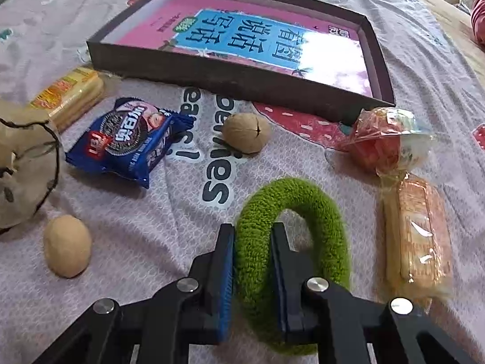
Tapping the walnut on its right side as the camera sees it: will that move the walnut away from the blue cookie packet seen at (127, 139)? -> No
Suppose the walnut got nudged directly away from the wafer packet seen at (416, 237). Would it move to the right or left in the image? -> Left
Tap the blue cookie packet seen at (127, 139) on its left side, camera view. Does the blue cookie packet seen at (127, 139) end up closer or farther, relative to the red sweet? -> Closer
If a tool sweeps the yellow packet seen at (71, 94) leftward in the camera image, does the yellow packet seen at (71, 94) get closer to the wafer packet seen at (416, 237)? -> No
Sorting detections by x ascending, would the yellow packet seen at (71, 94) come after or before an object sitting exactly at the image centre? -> Before
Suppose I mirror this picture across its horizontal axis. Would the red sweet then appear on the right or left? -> Right
